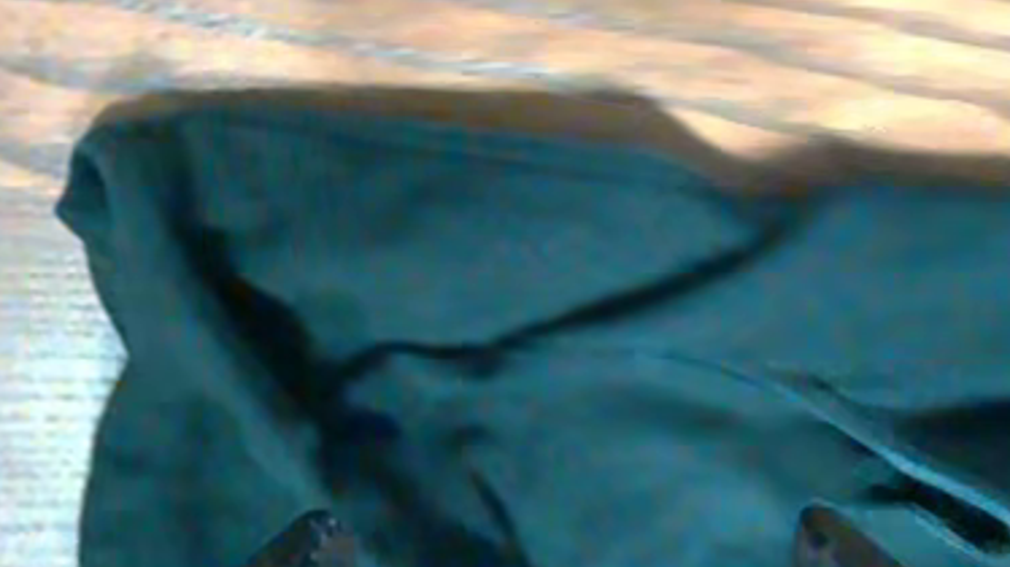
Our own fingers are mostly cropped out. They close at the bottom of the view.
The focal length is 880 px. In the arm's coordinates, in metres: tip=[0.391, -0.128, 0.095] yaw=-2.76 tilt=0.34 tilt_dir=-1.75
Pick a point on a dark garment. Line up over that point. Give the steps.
Dark garment: at (509, 346)
Going straight down, the gripper lands at: (466, 320)
Offset right in the picture ≈ 0.009 m
Offset up in the picture ≈ -0.007 m
Picture right, in the arm's axes = (cos(yaw), sin(yaw)) = (cos(-2.76), sin(-2.76)) = (-0.928, -0.372)
Picture up, in the arm's axes = (-sin(yaw), cos(yaw)) = (0.372, -0.928)
Move = offset right × picture right + offset up × picture up = 0.009 × (-0.928, -0.372) + (-0.007) × (0.372, -0.928) = (-0.011, 0.003) m
Goal = tip + move = (0.391, -0.128) + (-0.011, 0.003) = (0.380, -0.125) m
Distance to move = √((-0.011)² + 0.003²) = 0.011 m
Lined up before the move (within 0.02 m)? 0.011 < 0.02, so yes
